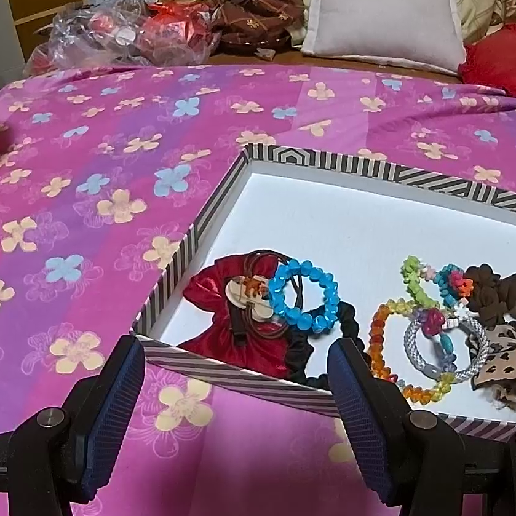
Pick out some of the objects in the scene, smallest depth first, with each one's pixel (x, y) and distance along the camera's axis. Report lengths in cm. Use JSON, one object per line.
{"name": "silver bracelet", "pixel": [469, 323], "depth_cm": 22.4}
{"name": "blue bead bracelet", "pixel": [294, 317], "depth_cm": 23.1}

